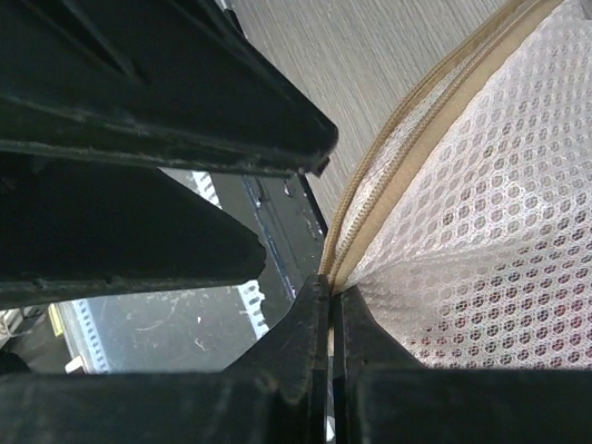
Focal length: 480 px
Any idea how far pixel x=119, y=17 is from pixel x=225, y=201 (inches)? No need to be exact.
Straight line: 15 inches.
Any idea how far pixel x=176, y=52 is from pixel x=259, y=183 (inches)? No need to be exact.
Straight line: 14 inches.
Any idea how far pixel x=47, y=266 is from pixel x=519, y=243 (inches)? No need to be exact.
Straight line: 4 inches.
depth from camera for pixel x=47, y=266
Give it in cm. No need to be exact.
Its depth is about 11 centimetres.
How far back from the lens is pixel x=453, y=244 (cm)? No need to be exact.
Depth: 12 centimetres.
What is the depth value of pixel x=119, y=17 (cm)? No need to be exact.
Somewhere near 9 centimetres.
